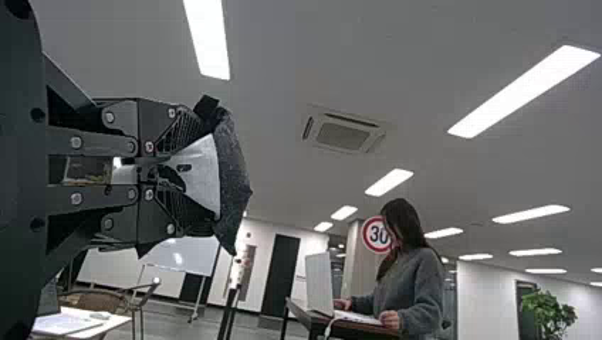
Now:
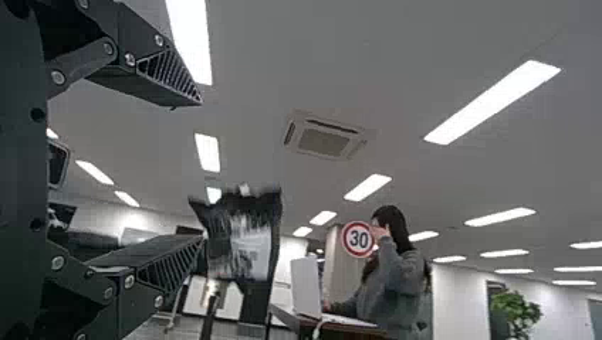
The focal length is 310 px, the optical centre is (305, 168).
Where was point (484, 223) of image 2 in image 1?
[513, 220]
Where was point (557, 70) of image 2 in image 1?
[595, 55]
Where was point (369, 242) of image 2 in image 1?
[389, 238]
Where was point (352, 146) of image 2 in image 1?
[372, 140]
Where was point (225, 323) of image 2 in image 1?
[246, 315]
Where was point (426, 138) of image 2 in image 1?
[450, 131]
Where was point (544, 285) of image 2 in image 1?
[579, 286]
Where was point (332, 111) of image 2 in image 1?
[351, 104]
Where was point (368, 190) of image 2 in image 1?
[389, 185]
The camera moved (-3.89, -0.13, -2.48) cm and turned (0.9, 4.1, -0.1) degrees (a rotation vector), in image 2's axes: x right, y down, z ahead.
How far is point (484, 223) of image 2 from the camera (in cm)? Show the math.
In image 1: (513, 220)
Lens distortion: small
Corrected for the turn = (513, 220) rotated by (-0.9, -4.1, 0.1) degrees = (483, 223)
Parallax in x = 483 - 484 = -1 px, too small to triangulate
Depth by eye ≈ 516.8 cm
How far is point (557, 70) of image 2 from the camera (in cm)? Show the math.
In image 1: (595, 55)
Lens distortion: small
Corrected for the turn = (595, 55) rotated by (-0.9, -4.1, 0.1) degrees = (555, 68)
Parallax in x = 555 - 557 = -2 px, too small to triangulate
Depth by eye ≈ 213.2 cm
